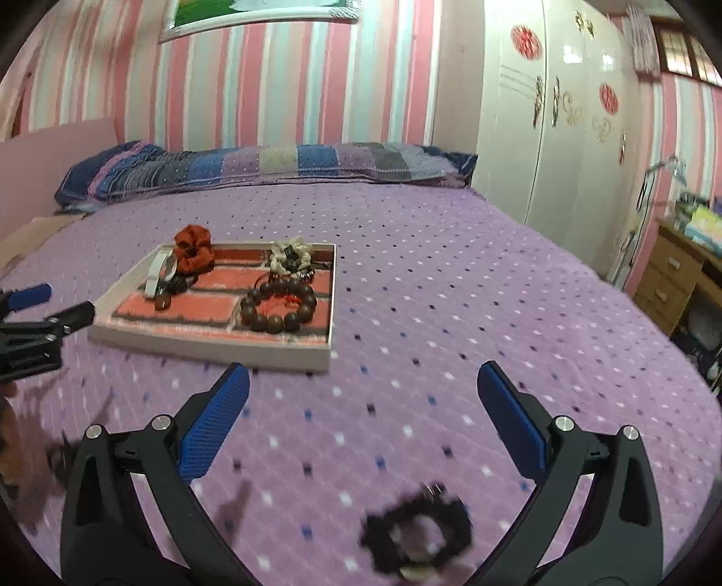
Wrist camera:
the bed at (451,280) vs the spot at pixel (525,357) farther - the bed at (451,280)
